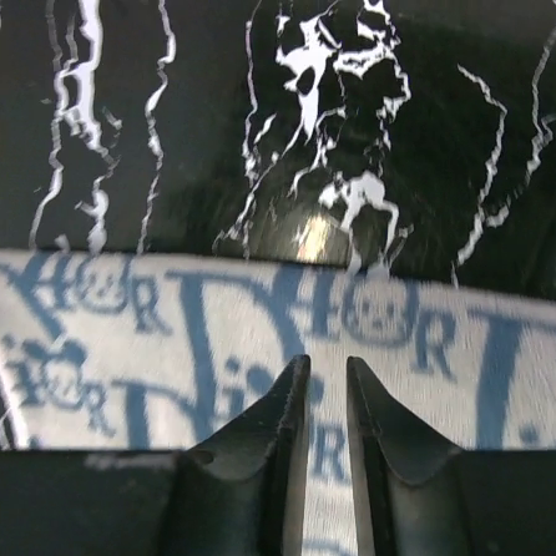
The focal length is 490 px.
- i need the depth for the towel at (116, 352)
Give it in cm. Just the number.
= 20.7
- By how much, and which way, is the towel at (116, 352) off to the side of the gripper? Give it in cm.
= left by 9.0
